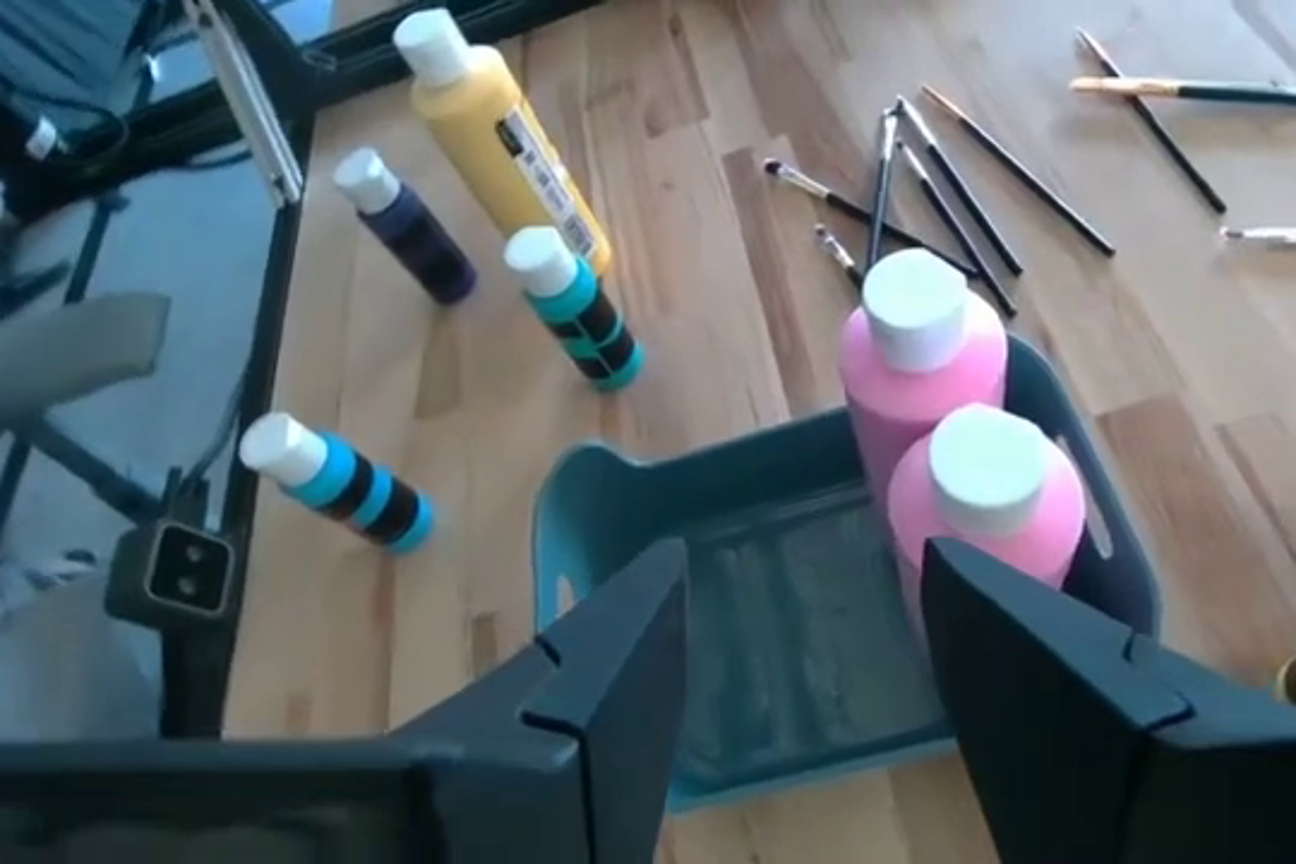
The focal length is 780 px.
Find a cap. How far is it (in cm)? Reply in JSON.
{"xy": [284, 452], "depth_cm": 33.1}
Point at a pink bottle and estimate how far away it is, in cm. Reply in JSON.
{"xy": [987, 481], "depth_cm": 17.5}
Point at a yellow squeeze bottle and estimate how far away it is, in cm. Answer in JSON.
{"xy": [471, 106], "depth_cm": 35.8}
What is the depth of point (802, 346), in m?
0.409
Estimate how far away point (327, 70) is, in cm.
62.6
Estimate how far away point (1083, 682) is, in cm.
6.6
